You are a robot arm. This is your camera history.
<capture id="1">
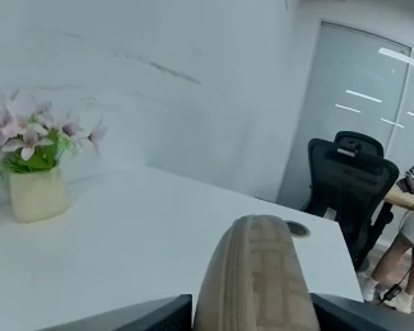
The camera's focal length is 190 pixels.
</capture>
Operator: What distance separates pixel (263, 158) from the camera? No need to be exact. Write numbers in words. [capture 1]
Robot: Two hundred twelve centimetres
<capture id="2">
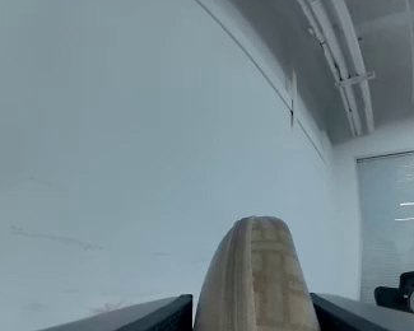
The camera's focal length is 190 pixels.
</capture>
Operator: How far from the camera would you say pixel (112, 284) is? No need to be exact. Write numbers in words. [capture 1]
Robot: Nineteen centimetres
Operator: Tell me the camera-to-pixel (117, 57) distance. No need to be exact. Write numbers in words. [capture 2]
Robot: Fifty-two centimetres
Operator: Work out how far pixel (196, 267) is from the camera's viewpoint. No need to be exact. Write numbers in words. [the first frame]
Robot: Twenty-three centimetres
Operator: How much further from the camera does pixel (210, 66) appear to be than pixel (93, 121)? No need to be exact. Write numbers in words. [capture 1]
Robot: Thirty-six centimetres
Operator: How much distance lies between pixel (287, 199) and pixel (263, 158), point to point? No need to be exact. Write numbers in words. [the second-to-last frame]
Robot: Fifty-eight centimetres
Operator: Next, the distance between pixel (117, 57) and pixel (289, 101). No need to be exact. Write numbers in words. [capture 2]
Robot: One hundred seventeen centimetres
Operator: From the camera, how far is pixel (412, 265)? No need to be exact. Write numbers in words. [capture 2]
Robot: One hundred four centimetres
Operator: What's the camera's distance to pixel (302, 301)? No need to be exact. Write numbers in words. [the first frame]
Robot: Six centimetres
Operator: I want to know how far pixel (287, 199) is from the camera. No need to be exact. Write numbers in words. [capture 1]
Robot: Two hundred fourteen centimetres
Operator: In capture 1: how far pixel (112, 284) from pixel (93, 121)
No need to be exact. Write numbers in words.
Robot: Thirty-eight centimetres
